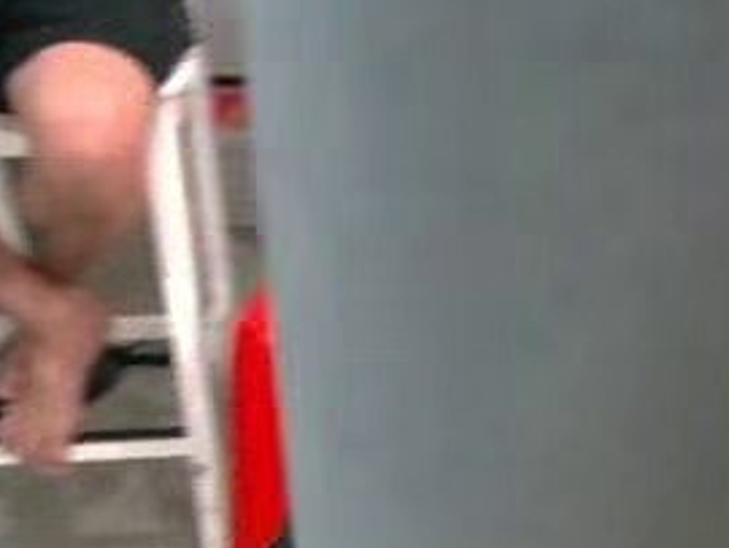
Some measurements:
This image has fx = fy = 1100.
what is distance of the point at column 522, row 112 to the camera
Use a full sentence. In camera coordinates, the point at column 522, row 112 has a depth of 4.4 centimetres.
Measure the point at column 708, row 503 to the point at column 522, row 112, straight line. Reply in plain English. Straight-line distance, the point at column 708, row 503 to the point at column 522, row 112: 1.9 centimetres.
Roughly how far is the point at column 395, row 133 from the point at column 652, row 406 in the actual scene? Use a full sentence. In the real scene, the point at column 395, row 133 and the point at column 652, row 406 are separated by 1.6 centimetres, point to point.
Please report the distance between the lens and the point at column 708, row 503. Use a full sentence. Along the camera's viewing axis, the point at column 708, row 503 is 4.6 centimetres out.
From this vantage point, how far off is the point at column 476, row 20? Use a full sentence. The camera depth at the point at column 476, row 20 is 4.4 centimetres.
